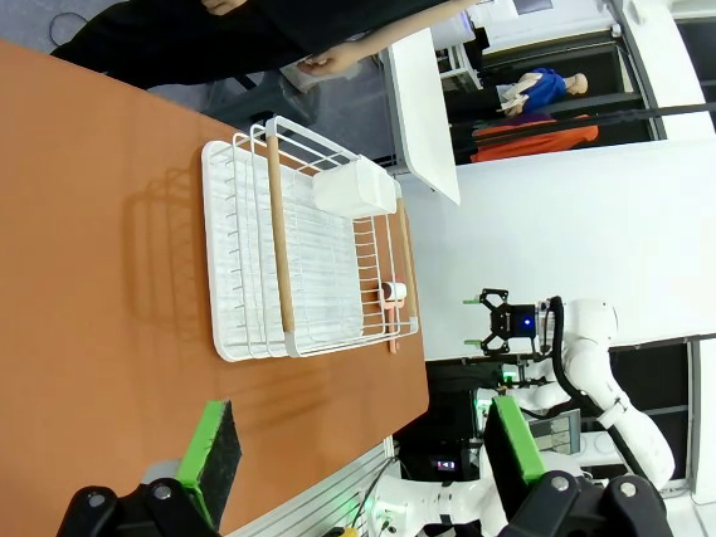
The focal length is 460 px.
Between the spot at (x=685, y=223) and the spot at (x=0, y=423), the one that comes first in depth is the spot at (x=0, y=423).
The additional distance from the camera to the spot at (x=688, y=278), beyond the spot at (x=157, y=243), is 1.30 m.
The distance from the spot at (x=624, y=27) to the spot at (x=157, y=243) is 4.07 m.
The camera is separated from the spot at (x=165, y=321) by 0.50 m.
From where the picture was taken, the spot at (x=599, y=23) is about 3.18 m away.
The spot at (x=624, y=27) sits 3.01 m from the camera.
